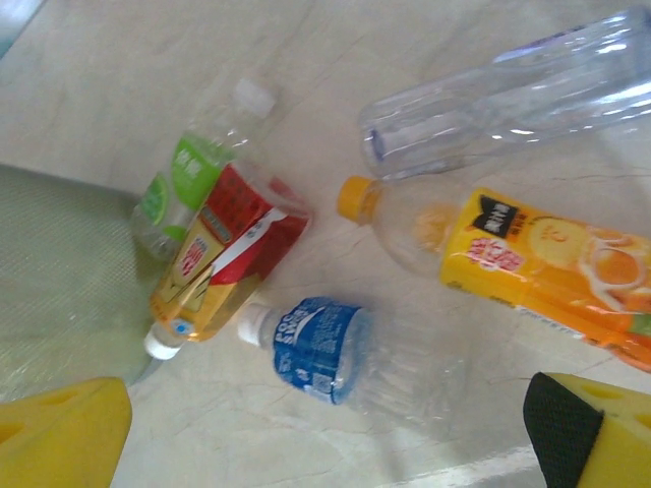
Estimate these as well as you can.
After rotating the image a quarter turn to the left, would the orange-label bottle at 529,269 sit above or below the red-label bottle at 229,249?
above

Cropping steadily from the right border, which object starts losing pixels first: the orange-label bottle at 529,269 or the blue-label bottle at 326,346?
the orange-label bottle

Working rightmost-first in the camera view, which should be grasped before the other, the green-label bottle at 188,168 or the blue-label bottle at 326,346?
the blue-label bottle

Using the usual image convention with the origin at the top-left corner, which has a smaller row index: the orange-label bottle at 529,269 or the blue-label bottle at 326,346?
the orange-label bottle

